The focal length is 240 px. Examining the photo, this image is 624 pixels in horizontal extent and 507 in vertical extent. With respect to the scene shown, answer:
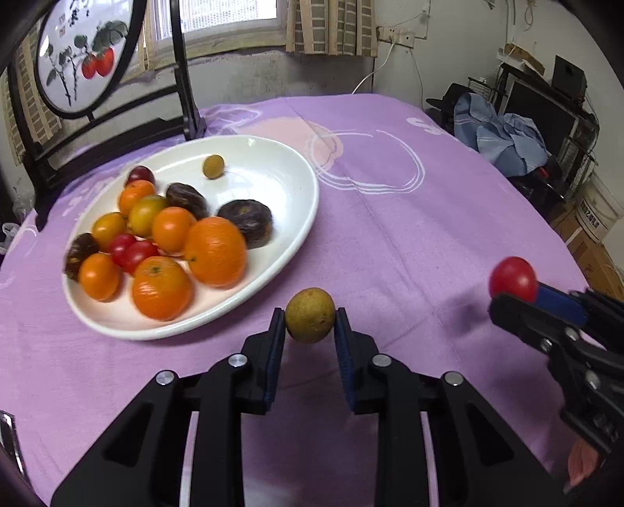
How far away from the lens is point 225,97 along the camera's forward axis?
759 mm

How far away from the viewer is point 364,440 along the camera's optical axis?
104 millimetres

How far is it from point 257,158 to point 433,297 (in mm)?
223

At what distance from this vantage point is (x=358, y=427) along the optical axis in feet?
0.358

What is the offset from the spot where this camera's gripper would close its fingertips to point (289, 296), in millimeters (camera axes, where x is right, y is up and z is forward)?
(-12, 8, 33)

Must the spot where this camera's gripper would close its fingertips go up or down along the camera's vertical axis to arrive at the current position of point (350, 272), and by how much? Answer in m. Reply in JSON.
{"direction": "up", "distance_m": 0.023}

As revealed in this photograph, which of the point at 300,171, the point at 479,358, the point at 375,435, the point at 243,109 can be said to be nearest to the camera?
the point at 375,435

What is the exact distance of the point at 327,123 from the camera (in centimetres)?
32.3

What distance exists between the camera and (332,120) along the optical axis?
33.1cm

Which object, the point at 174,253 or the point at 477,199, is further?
the point at 477,199

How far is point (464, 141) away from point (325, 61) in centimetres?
64.3

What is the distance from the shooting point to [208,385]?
0.210 feet

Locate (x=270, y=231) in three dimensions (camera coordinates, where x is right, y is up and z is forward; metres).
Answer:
(-0.028, 0.019, 0.175)

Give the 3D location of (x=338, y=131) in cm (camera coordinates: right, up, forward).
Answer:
(4.3, 17.9, 30.7)

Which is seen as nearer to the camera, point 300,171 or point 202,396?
point 202,396

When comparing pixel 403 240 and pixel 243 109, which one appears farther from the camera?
pixel 243 109

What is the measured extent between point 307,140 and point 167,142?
0.766 ft

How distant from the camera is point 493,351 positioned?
12.8 centimetres

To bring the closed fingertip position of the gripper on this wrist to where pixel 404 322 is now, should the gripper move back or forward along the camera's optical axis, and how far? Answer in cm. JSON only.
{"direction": "forward", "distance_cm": 2.1}

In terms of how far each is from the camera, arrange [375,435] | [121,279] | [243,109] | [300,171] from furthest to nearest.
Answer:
[243,109], [300,171], [121,279], [375,435]

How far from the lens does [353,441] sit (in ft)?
0.341

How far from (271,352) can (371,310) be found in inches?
3.62

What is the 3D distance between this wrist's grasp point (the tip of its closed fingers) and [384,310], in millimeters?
59

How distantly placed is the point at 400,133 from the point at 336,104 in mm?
148

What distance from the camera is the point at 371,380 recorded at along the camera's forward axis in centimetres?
7.4

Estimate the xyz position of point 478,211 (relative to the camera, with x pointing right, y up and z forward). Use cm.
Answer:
(19.0, 5.1, 21.5)

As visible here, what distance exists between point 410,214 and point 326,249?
0.296ft
